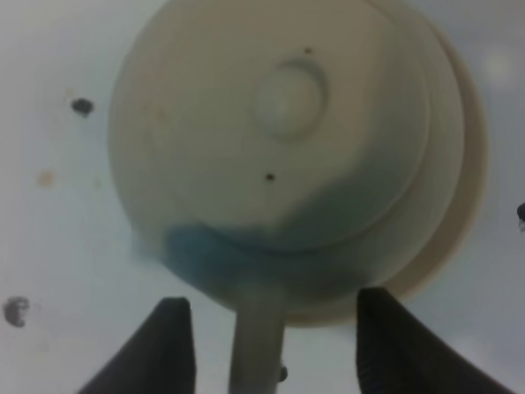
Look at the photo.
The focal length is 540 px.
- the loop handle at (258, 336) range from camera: 114 mm
